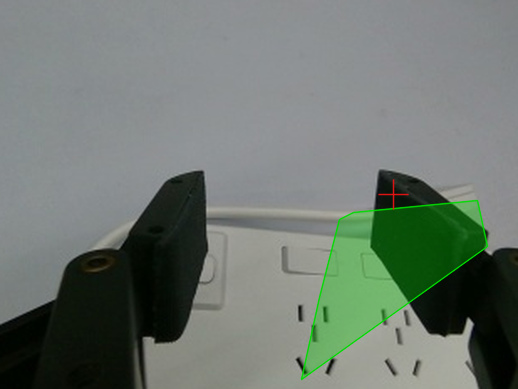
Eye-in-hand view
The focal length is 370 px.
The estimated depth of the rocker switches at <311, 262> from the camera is 18.8 cm.
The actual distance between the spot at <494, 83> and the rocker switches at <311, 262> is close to 28.8 cm.
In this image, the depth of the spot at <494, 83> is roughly 34.1 cm.
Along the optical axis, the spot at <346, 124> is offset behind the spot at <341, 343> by 10.4 cm.
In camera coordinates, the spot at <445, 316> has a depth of 8.0 cm.
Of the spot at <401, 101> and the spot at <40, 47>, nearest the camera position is the spot at <40, 47>.
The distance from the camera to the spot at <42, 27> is 26.3 cm.
